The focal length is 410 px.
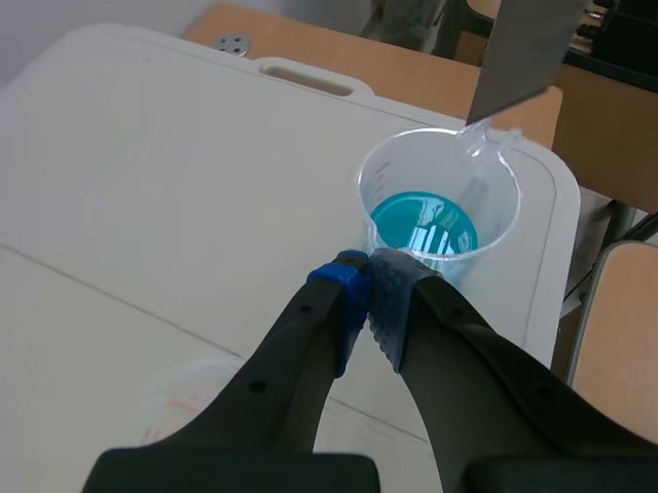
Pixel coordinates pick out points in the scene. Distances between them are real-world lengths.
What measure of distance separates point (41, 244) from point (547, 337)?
390 millimetres

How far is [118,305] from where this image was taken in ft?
0.97

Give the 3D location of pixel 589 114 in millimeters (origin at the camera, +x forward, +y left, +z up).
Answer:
(820, -528, 289)

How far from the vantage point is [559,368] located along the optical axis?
498mm

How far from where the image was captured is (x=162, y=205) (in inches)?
13.28

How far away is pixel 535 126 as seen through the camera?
658 millimetres

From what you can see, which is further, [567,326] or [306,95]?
[567,326]

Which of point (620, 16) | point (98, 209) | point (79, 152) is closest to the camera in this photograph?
point (98, 209)

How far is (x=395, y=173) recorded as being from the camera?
0.28 m

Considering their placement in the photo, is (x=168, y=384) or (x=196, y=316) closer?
(x=168, y=384)

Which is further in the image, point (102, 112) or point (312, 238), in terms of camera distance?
point (102, 112)

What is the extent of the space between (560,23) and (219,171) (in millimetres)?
274

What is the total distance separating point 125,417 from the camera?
10.27 inches

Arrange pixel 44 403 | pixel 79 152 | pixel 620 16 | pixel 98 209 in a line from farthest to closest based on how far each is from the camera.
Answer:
pixel 620 16 → pixel 79 152 → pixel 98 209 → pixel 44 403

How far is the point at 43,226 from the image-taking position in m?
0.33

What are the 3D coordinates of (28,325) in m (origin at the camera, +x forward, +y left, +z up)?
(0.291, 0.222, -0.051)

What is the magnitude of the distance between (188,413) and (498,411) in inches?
9.62

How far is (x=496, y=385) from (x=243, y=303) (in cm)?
24.9

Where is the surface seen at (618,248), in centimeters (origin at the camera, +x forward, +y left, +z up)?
(54.4, -38.9, 0.9)

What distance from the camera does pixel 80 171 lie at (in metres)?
0.36

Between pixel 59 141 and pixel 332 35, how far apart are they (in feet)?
1.88

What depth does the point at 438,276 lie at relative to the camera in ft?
0.32

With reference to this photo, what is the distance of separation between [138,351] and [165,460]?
10.62 inches
